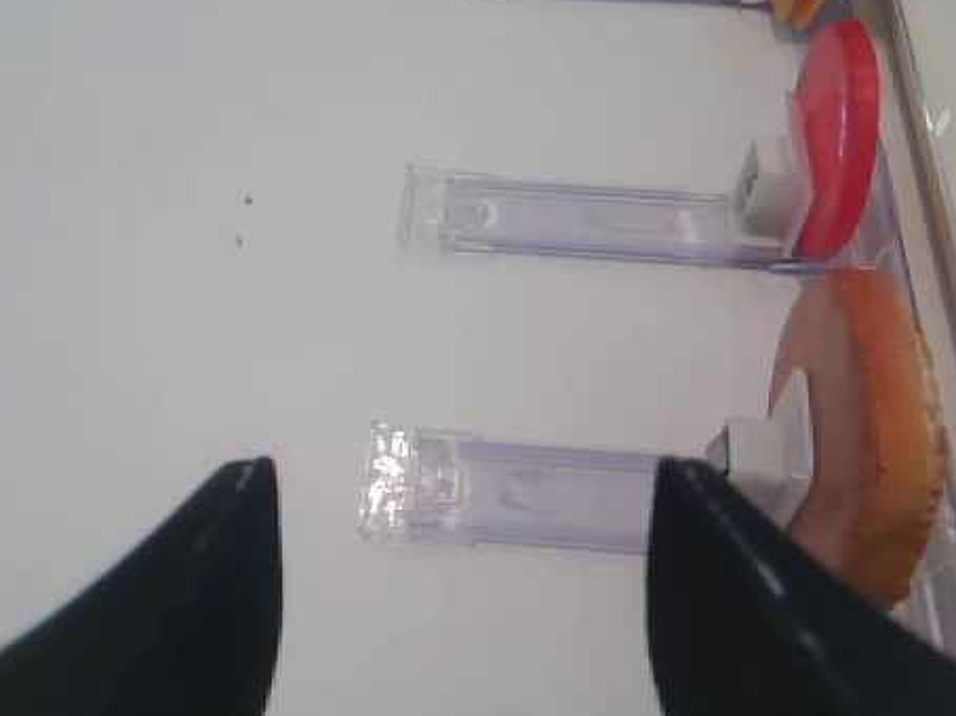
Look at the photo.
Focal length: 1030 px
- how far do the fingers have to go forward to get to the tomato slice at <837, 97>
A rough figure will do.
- 0.23 m
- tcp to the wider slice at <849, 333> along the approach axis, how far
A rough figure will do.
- 0.13 m
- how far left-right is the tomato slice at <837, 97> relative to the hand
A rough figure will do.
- right by 0.12 m
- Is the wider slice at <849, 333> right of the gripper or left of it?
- right
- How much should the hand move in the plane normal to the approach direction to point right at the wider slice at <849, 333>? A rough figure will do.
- right by 0.10 m / down by 0.04 m
